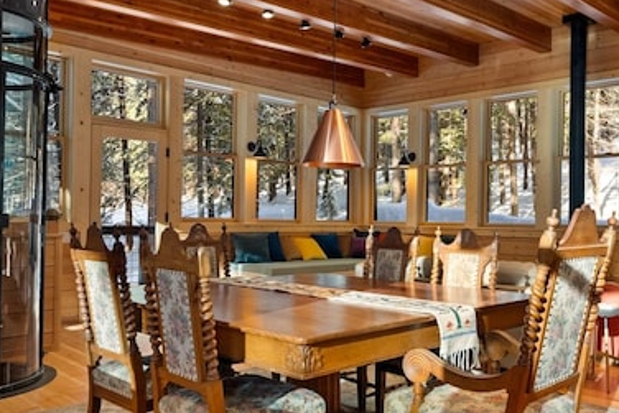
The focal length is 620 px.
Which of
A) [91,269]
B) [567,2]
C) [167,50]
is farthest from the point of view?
[167,50]

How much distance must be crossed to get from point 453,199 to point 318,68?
2.47m

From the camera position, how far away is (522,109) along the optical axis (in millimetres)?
7163

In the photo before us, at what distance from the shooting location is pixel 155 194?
691 centimetres

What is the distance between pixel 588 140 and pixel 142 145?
4.83m

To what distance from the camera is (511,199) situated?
722cm

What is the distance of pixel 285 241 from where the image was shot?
7.61 meters

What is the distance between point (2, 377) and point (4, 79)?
5.84 feet

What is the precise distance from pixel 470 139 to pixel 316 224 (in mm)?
2305

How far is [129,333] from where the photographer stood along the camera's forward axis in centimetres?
240

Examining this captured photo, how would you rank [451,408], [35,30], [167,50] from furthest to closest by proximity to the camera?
[167,50] → [35,30] → [451,408]

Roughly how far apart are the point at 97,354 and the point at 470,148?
5807mm

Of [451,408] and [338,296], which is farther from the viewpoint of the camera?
[338,296]

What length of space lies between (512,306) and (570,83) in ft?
14.6

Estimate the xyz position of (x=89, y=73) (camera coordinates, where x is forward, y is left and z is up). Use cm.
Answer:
(634, 218, 132)

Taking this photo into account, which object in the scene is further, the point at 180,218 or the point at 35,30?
the point at 180,218

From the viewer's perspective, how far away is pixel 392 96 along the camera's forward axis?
8.46 meters

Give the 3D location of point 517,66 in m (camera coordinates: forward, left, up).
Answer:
(7.06, -2.40, 1.61)

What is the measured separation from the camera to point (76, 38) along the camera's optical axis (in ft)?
20.5

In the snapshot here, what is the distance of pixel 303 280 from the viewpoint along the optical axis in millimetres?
3590

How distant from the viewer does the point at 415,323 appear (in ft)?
7.37

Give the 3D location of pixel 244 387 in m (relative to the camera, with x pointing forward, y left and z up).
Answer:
(2.32, 0.24, -0.68)

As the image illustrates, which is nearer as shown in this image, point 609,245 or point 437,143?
point 609,245
